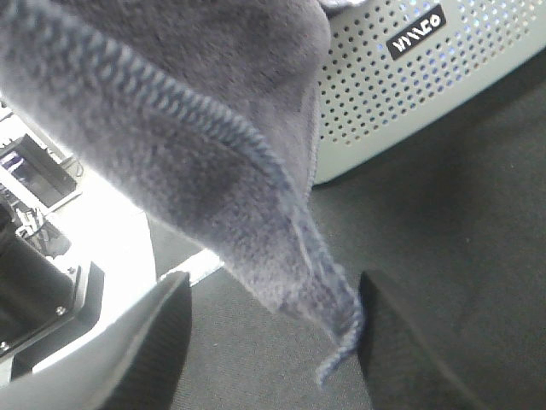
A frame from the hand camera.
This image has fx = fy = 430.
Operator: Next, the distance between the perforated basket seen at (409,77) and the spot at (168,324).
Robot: approx. 37.2 centimeters
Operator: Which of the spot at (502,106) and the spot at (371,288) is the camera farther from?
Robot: the spot at (502,106)
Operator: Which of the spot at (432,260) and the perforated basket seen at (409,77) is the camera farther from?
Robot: the perforated basket seen at (409,77)
